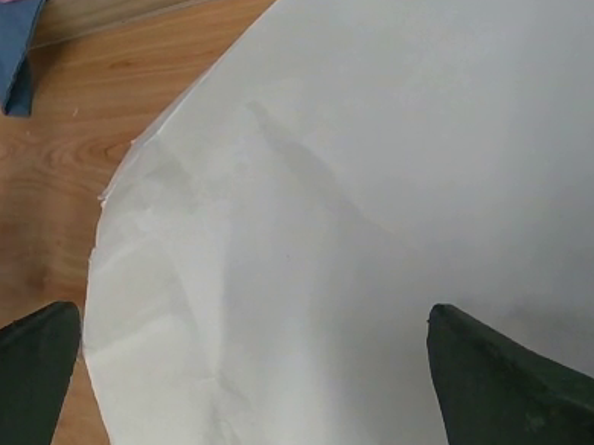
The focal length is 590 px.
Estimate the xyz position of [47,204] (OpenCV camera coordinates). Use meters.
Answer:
(-0.201, -0.014, 0.471)

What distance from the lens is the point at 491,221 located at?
0.548ft

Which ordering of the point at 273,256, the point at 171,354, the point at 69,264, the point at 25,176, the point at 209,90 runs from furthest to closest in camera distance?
the point at 25,176 → the point at 69,264 → the point at 209,90 → the point at 171,354 → the point at 273,256

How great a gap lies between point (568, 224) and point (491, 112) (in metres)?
0.040

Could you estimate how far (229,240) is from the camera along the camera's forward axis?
0.228 metres

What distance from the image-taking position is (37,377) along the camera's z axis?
0.122 m

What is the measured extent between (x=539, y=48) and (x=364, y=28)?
6.2 cm

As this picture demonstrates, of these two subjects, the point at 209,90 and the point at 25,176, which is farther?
the point at 25,176

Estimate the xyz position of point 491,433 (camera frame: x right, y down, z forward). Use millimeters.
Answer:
(36, 39, 109)

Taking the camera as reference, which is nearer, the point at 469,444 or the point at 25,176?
the point at 469,444

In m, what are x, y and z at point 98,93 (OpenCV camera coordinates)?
(-0.155, -0.100, 0.459)

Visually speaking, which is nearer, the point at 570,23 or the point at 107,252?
the point at 570,23

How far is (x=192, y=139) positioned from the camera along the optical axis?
0.258 m

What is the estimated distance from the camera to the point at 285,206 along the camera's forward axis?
0.215 m

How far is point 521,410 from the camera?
95mm

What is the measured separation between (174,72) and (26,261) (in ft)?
0.662

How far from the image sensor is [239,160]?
0.234 meters

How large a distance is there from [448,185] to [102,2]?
13.38 inches

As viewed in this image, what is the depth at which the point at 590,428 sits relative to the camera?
76 mm

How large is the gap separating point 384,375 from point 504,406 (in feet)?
0.247

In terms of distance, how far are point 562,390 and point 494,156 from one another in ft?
0.303

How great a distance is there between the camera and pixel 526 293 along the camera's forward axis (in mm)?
157

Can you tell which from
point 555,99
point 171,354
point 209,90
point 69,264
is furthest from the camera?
point 69,264
